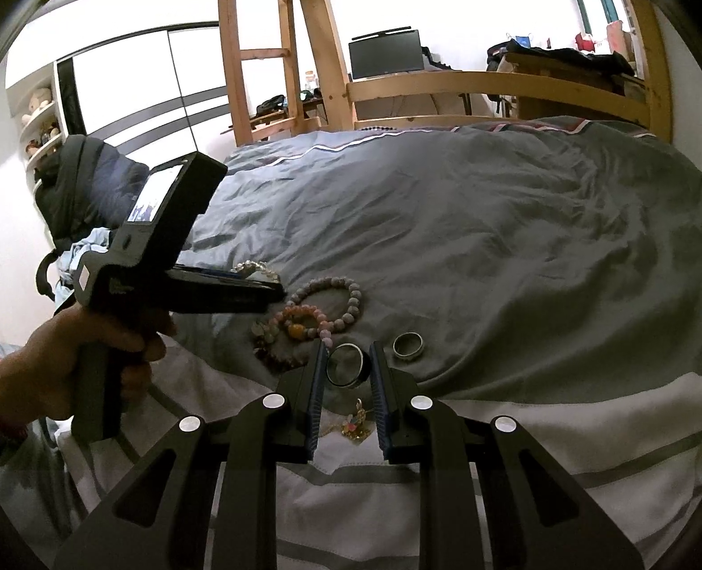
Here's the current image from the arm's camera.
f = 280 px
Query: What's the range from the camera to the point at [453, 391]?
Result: 14 cm.
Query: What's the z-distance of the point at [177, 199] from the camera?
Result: 13 cm.
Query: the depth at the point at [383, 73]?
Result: 149 cm.
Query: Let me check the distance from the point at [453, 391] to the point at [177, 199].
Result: 19 cm.
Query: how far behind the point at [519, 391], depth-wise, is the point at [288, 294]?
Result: 12 cm.
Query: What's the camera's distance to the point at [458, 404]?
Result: 13 cm.
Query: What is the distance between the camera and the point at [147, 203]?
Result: 14 cm.
